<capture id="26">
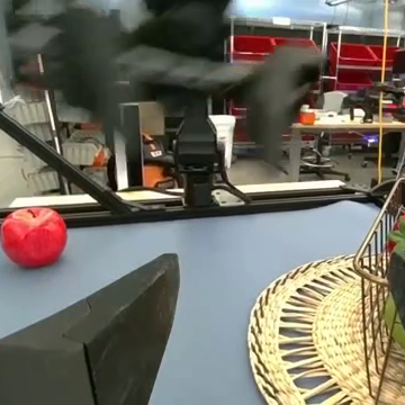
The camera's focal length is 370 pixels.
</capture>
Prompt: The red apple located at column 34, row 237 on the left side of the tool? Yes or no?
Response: Yes

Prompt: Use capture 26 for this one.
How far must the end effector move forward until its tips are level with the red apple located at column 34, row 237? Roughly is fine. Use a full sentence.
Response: In the gripper's forward direction, the gap from the tips to the red apple located at column 34, row 237 measures 31 centimeters.

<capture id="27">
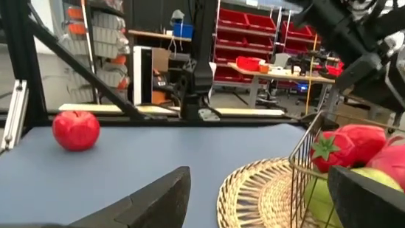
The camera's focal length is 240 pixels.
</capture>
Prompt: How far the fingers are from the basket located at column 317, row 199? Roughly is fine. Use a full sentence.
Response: The distance from the fingertips to the basket located at column 317, row 199 is 24 centimeters.

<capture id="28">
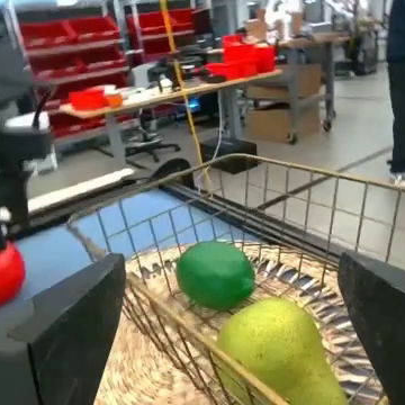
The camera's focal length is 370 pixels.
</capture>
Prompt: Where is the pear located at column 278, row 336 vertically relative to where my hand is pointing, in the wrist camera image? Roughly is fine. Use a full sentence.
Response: To bring the jaws onto the pear located at column 278, row 336 vertically in the wrist view, the gripper should travel 11 centimeters down.

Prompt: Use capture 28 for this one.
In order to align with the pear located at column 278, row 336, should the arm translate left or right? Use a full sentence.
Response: The side of the gripper that the pear located at column 278, row 336 is on is the right.

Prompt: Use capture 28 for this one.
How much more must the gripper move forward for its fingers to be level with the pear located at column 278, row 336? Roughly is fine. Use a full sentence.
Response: The fingertips would come level with the pear located at column 278, row 336 after a forward move of 9 centimeters.

